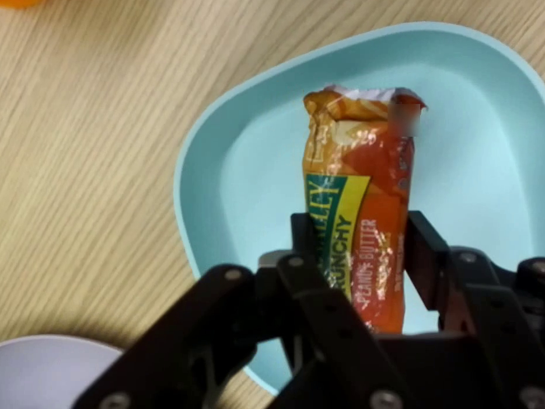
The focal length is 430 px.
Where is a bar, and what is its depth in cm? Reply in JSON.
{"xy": [364, 157], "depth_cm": 15.4}
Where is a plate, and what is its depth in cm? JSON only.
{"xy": [261, 187], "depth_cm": 24.4}
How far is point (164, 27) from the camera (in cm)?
23.4
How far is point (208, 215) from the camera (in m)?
0.249
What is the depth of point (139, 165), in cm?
25.5
